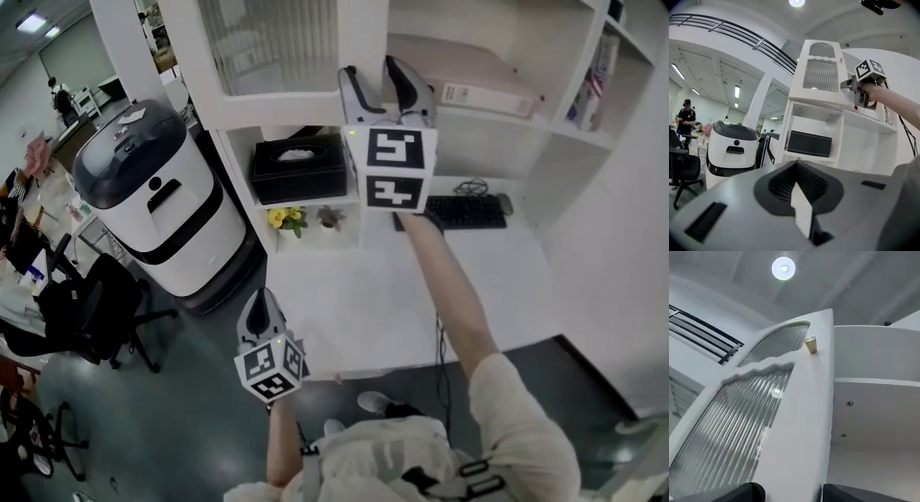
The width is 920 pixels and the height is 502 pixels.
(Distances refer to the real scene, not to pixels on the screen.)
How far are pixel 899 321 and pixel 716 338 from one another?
2.834 meters

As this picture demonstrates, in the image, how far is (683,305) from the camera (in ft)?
8.982

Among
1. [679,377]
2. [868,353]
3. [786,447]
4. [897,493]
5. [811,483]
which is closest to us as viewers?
[811,483]

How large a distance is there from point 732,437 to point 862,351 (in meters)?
0.531

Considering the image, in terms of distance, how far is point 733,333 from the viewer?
3024mm

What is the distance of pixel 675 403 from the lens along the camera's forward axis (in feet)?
8.375

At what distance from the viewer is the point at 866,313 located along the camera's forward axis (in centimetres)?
380.4

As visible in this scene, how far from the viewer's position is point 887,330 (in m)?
0.461

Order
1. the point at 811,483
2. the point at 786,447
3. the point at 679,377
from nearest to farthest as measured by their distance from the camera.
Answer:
the point at 811,483 → the point at 786,447 → the point at 679,377

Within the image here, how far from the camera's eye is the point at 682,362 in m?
1.638

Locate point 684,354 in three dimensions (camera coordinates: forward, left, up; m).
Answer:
(1.712, 1.505, 0.387)

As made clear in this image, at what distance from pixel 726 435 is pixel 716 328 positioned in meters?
3.051

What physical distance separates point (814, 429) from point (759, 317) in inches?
159.66

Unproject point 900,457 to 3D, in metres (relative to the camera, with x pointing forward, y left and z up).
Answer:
(0.306, -0.310, -0.209)

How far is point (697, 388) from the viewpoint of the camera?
1.704 metres

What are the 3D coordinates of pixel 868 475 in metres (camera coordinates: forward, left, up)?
(0.294, -0.207, -0.251)

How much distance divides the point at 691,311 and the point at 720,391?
3657 mm

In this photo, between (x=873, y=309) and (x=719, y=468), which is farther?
(x=873, y=309)

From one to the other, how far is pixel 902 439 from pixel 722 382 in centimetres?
44.9

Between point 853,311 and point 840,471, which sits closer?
point 840,471

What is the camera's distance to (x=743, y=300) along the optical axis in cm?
369.3

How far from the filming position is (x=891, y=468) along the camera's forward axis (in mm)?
290
